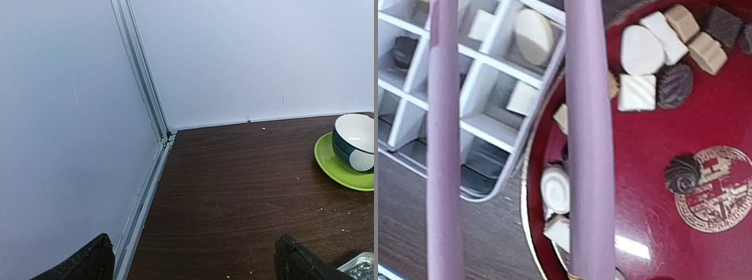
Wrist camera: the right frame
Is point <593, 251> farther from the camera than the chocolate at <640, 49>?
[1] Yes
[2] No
2
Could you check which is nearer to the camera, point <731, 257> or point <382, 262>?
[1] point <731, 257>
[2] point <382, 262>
1
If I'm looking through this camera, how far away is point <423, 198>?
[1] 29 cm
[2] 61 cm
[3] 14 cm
1
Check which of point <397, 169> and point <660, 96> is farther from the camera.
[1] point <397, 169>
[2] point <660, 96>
1
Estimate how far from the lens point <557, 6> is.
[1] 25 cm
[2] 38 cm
1
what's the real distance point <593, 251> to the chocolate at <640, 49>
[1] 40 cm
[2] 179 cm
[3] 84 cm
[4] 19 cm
4
